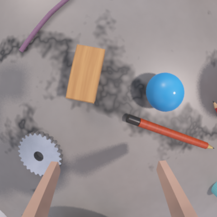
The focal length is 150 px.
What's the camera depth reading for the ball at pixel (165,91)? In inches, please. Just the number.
4.8
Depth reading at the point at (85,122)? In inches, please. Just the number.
6.3
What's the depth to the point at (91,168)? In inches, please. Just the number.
6.7
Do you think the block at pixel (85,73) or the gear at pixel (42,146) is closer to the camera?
block
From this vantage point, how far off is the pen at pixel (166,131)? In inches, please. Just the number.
6.2
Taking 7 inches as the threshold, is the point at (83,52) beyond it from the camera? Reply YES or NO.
NO
